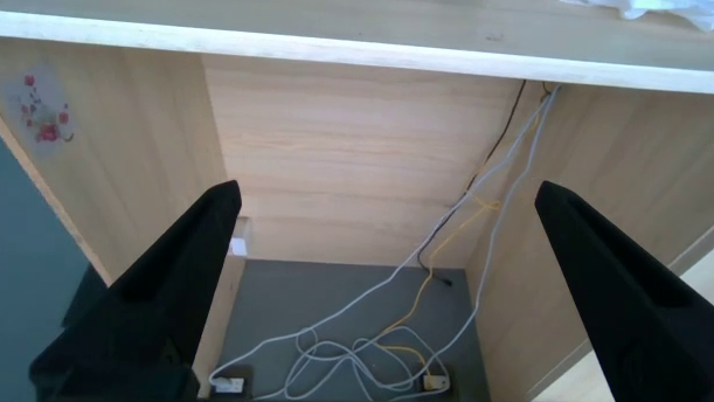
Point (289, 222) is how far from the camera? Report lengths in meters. ~1.195m
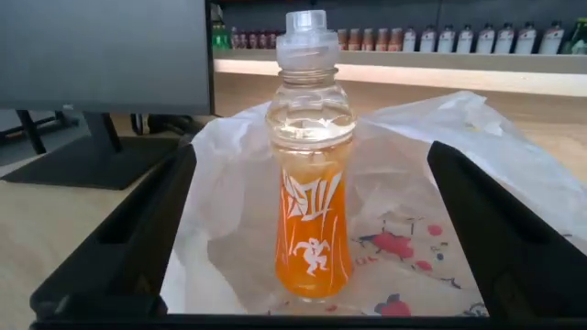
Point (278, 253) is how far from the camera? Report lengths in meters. ~0.272m
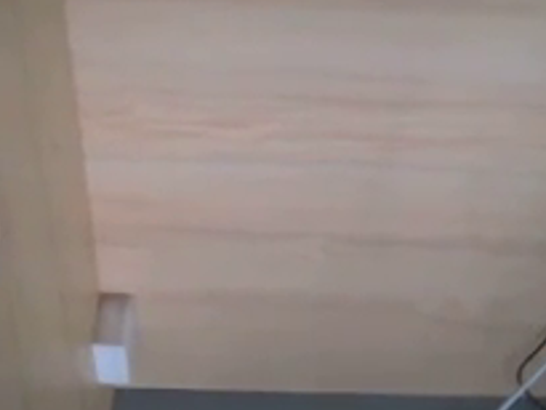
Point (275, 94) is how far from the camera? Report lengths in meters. ~0.928m
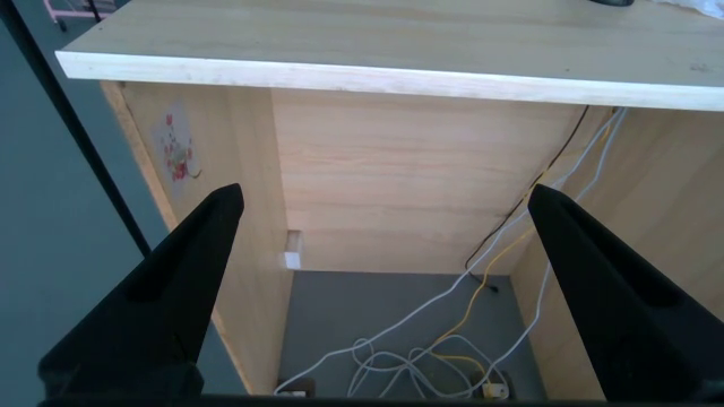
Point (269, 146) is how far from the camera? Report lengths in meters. ~0.819m
